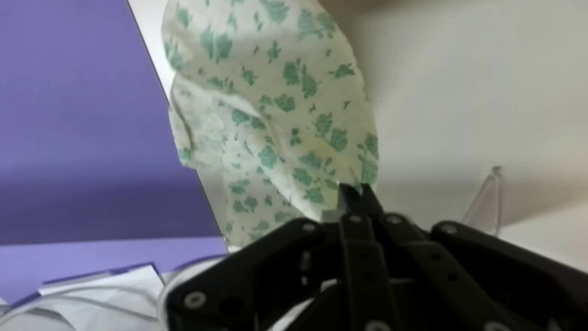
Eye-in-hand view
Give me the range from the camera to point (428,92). roughly 12.7 in
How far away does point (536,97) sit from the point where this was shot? roughly 13.6 in
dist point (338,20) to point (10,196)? roughly 13.2 in
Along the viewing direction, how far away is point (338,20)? roughly 10.8 in
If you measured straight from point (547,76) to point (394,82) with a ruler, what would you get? roughly 6.3 in
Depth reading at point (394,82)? roughly 12.3 in
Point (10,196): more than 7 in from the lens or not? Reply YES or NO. YES
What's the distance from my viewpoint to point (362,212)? roughly 5.3 in
